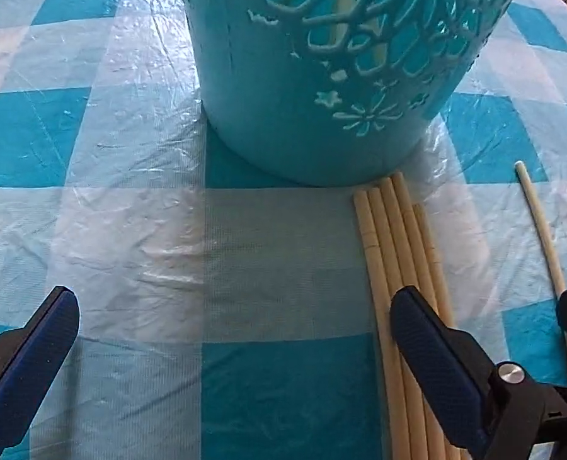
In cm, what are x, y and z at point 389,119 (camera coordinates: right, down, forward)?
(3.2, -3.2, 11.0)

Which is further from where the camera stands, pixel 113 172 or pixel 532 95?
pixel 532 95

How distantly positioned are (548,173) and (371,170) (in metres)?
0.107

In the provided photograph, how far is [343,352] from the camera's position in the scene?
0.120 metres

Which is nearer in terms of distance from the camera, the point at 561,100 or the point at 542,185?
the point at 542,185

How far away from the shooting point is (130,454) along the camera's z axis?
9.7 cm

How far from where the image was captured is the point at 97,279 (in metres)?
0.120

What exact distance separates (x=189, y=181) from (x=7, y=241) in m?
0.075

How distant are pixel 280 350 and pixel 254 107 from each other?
76 mm

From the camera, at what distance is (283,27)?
8.0 cm

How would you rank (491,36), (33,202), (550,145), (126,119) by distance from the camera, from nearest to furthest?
(33,202)
(126,119)
(550,145)
(491,36)

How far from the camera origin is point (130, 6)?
180 mm

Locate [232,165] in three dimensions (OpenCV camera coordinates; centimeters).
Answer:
(-1.9, -2.4, 14.6)

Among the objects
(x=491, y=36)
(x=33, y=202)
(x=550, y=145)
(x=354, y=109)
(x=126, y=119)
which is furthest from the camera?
(x=491, y=36)

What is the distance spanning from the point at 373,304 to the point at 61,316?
0.098 m

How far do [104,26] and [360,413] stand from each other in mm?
215

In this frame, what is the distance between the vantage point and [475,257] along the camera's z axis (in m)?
0.140

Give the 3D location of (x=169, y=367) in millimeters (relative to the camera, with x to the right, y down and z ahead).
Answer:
(-34, 44, 111)

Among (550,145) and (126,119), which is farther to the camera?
(550,145)

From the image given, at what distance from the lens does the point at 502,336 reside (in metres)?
0.127

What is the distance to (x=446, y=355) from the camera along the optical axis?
84 mm

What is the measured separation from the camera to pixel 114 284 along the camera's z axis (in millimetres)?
120

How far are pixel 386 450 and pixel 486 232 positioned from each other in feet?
0.303
